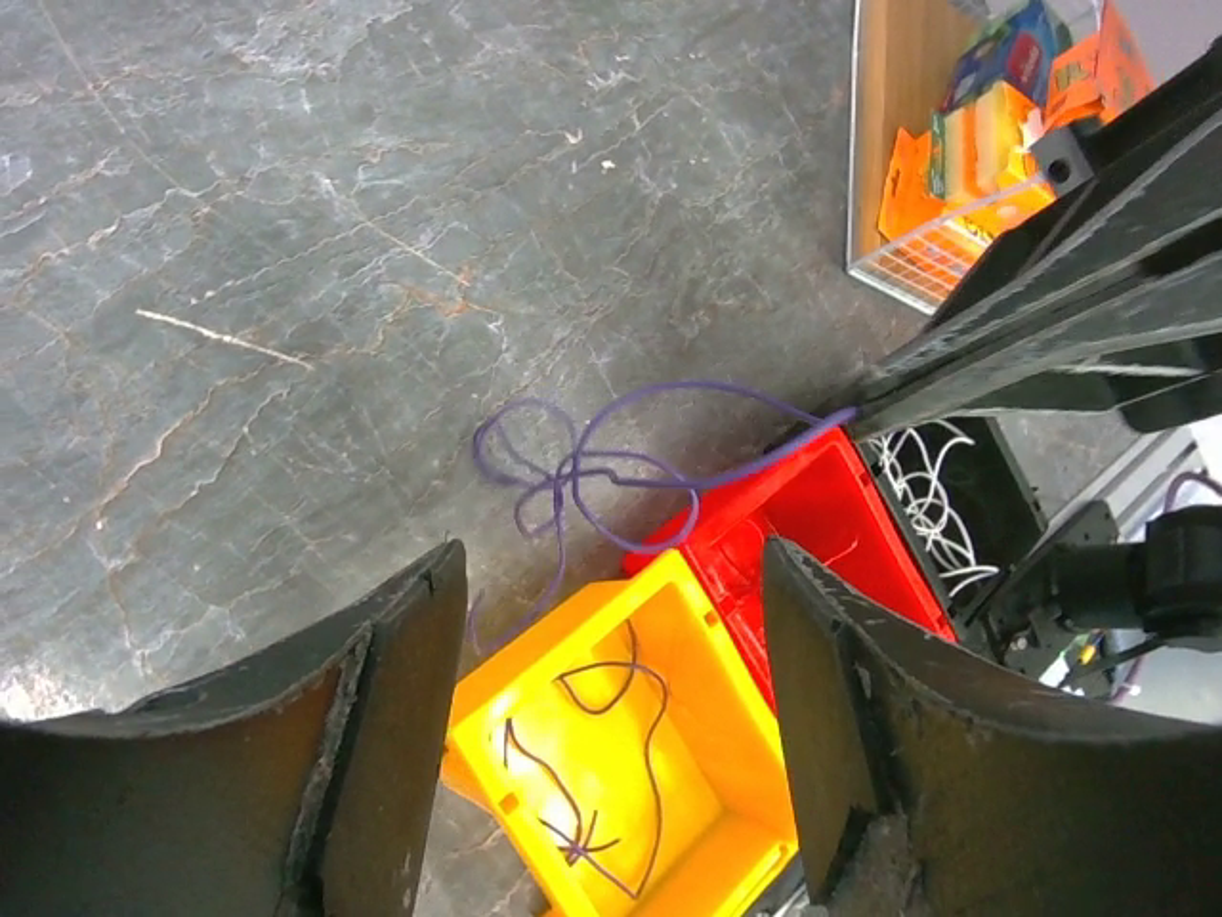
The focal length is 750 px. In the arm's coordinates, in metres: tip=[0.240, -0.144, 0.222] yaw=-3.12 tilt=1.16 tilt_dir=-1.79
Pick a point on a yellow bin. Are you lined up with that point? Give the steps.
Yellow bin: pixel (545, 746)
Where the gripper would land, going straight down: (386, 604)
Gap right in the picture ≈ 0.077 m
Gap up in the picture ≈ -0.064 m
Picture right, in the arm's axes = (cos(yaw), sin(yaw)) = (cos(-3.12), sin(-3.12)) = (-1.000, -0.022)
Picture up, in the arm's axes = (-sin(yaw), cos(yaw)) = (0.022, -1.000)
Move = gap right * picture right + gap up * picture up = 0.077 * (-1.000, -0.022) + (-0.064) * (0.022, -1.000) = (-0.078, 0.062) m
New position = tip + move = (0.240, -0.144) + (-0.078, 0.062) = (0.162, -0.082) m
Distance to move = sqrt((-0.078)^2 + 0.062^2) = 0.100 m
Lined up (within 0.02 m)? 0.100 >= 0.02, so no
